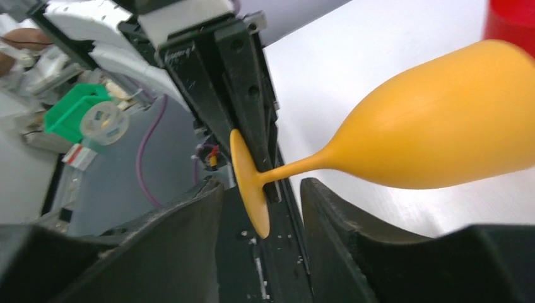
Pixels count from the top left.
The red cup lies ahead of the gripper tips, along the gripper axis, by 14.9 cm.
